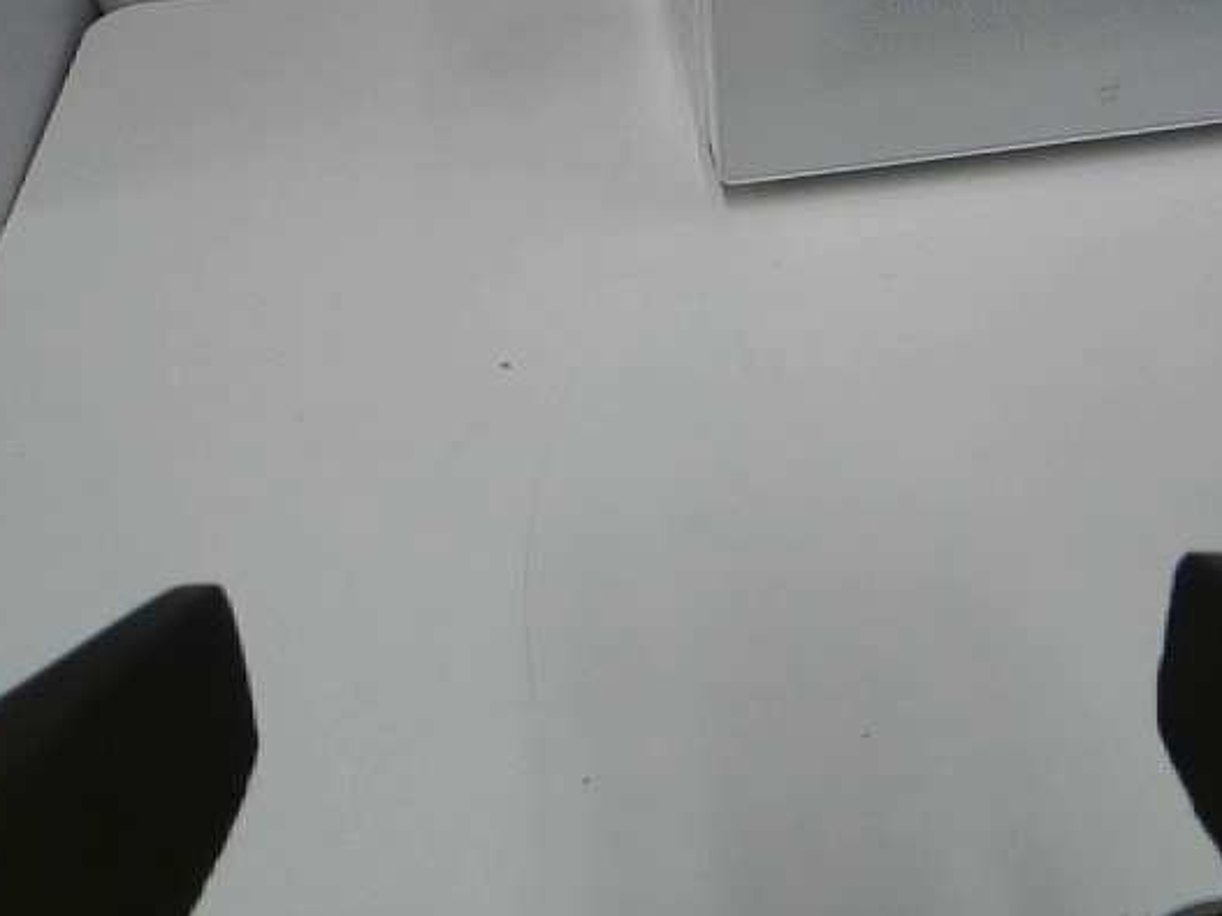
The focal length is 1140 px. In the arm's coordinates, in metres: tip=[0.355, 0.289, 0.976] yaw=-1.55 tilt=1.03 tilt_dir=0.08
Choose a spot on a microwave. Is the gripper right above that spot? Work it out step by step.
Microwave: at (1058, 26)
Where the gripper would land: below the image
Gap right in the image ≈ 0.133 m
Gap up in the image ≈ 0.361 m
Image right, in the arm's axes = (cos(yaw), sin(yaw)) = (cos(-1.55), sin(-1.55)) = (0.021, -1.000)
Image up, in the arm's axes = (-sin(yaw), cos(yaw)) = (1.000, 0.021)
Move = gap right * image right + gap up * image up = 0.133 * (0.021, -1.000) + 0.361 * (1.000, 0.021) = (0.364, -0.125) m
Goal = tip + move = (0.355, 0.289) + (0.364, -0.125) = (0.719, 0.164) m
Distance to move = sqrt(0.364^2 + (-0.125)^2) = 0.385 m
Lined up (within 0.02 m)? 0.385 >= 0.02, so no
